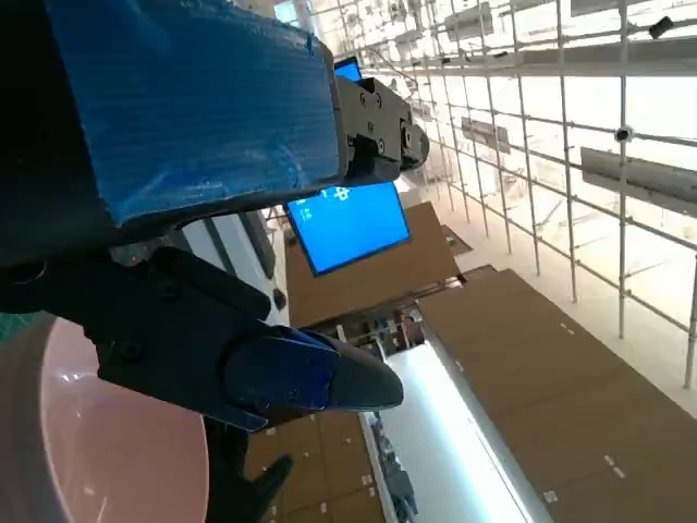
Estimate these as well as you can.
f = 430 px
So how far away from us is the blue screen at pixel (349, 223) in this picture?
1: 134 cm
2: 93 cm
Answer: 1
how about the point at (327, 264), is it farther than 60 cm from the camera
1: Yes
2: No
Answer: 1
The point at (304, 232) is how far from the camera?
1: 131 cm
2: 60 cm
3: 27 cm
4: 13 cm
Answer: 1
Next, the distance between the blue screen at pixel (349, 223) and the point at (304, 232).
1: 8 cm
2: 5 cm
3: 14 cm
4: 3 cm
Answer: 3
